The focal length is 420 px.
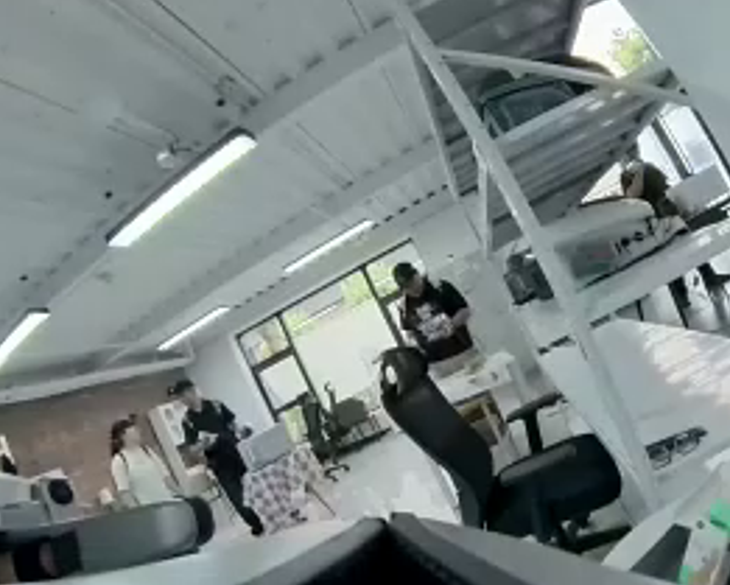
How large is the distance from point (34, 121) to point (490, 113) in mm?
2287

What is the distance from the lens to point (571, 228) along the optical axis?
129.5cm

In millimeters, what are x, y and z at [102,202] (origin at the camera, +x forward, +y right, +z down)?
(2841, -1943, -670)

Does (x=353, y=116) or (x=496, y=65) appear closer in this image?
(x=496, y=65)

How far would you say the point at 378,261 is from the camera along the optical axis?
4.746m

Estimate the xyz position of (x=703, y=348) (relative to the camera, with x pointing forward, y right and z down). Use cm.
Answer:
(127.7, 125.8, 19.9)

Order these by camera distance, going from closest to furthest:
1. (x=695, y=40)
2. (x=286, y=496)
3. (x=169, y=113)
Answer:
(x=695, y=40) < (x=169, y=113) < (x=286, y=496)

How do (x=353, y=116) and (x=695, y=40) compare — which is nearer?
(x=695, y=40)

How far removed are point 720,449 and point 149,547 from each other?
1084 millimetres

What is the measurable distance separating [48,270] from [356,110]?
296.0cm

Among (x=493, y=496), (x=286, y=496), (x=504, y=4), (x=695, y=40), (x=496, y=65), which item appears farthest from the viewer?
(x=286, y=496)

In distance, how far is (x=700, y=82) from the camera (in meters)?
0.636

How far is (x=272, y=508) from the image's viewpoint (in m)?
3.281

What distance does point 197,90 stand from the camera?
232.7 centimetres

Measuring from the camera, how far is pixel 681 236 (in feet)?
3.880

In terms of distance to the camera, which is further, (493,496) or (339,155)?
(339,155)

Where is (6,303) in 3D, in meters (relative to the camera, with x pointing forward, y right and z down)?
(3.287, -3.322, 0.068)

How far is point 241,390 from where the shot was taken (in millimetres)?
4722

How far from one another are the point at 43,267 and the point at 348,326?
9.875 ft

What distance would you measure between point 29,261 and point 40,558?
385.4cm

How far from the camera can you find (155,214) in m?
2.637

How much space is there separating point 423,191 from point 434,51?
3.924m

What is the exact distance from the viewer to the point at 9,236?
2561 mm
